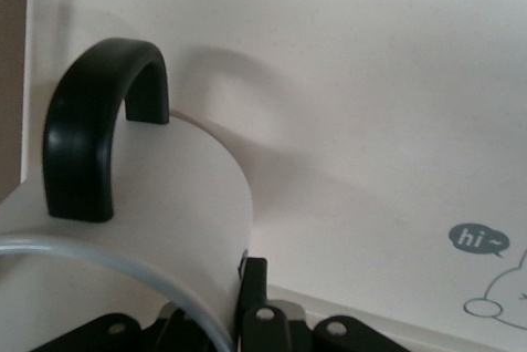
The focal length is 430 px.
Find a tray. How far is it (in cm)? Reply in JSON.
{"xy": [390, 35], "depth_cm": 15.5}
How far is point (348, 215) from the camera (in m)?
0.192
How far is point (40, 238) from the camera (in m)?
0.099
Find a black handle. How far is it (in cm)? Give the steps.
Location: (120, 69)
Endpoints: (48, 212), (148, 42)
Size in pixels = √((148 - 48)² + (212 - 42)²) = 197 px
Physical size ≈ 5.4 cm
Depth = focal length × physical size / size in pixels = 430 × 5.4 / 197 = 11.8 cm
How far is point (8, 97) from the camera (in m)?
0.183
